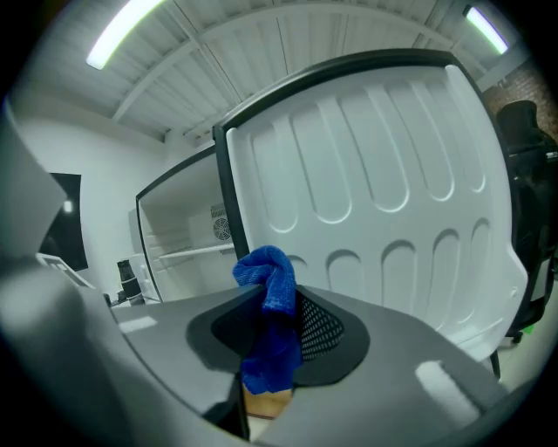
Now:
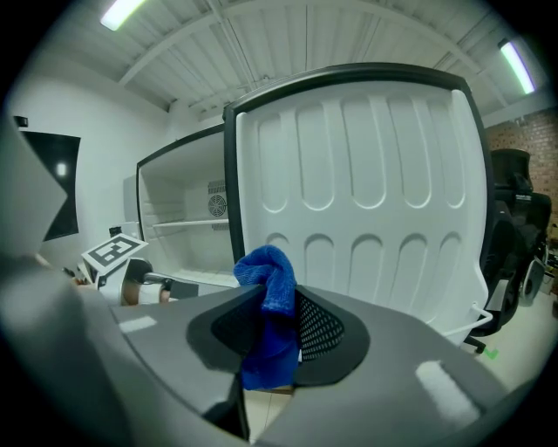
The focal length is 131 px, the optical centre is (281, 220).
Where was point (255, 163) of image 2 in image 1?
[255, 180]
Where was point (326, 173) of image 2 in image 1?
[338, 178]
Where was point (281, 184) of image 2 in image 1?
[287, 200]
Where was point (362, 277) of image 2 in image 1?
[395, 290]
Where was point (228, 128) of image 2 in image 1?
[220, 147]
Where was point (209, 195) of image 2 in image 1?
[213, 219]
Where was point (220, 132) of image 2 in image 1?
[213, 153]
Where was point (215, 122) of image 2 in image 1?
[208, 144]
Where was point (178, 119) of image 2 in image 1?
[174, 148]
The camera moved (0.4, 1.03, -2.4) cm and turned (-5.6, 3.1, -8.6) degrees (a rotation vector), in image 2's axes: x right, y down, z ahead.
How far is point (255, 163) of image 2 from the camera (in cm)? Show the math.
In image 1: (255, 180)
Lens distortion: small
Without the rotation = (255, 180) rotated by (5.6, -3.1, 8.6) degrees = (254, 161)
Shift in y = 161 - 163 = -2 px, too small to triangulate
Depth: about 18.1 cm
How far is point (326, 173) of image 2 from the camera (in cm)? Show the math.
In image 1: (338, 178)
Lens distortion: small
Without the rotation = (338, 178) rotated by (5.6, -3.1, 8.6) degrees = (338, 173)
Shift in x = 338 - 326 = 12 px
Pixels from centre = 338 - 281 = 57 px
Depth = (focal length * move right - pixels from centre * move ahead) / shift = (131 * 0.4 - 57 * (-2.4)) / 12 = (52.4 - (-136.8)) / 12 = 189.2 / 12 = 15.8 cm
